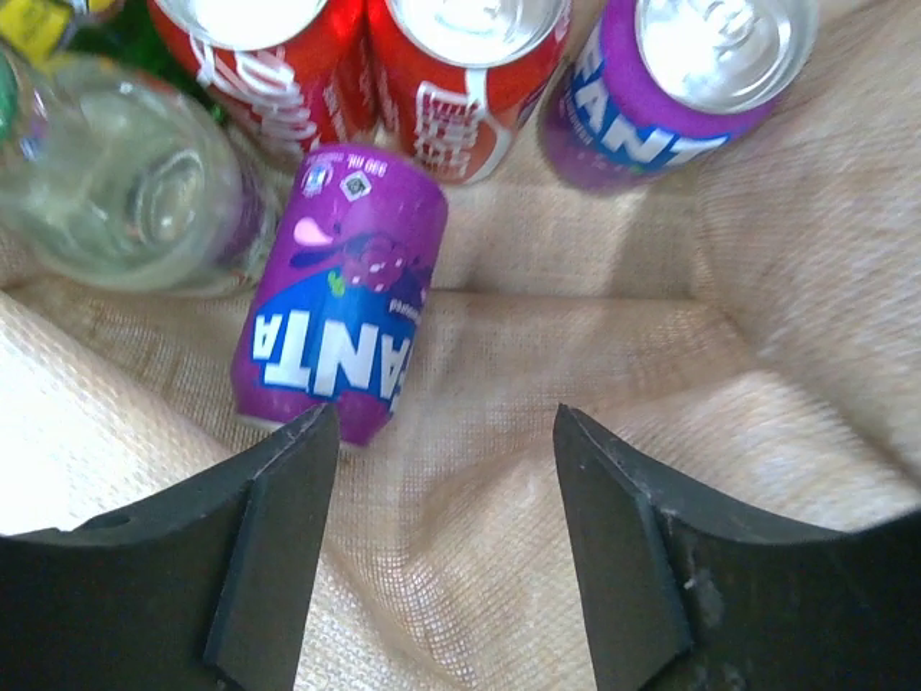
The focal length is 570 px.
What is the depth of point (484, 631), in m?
0.162
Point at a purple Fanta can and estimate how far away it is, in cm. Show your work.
Location: (346, 295)
Edge pixels: (265, 269), (421, 319)
Size in pixels = sqrt((421 - 265)^2 + (319 - 269)^2) = 164 px
Real size: about 6.2 cm
Depth = focal length * real size / size in pixels = 570 * 6.2 / 164 = 21.5 cm
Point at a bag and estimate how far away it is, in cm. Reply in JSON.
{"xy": [576, 288], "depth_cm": 28.2}
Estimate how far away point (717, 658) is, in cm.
6.5
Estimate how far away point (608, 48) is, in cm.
17.4
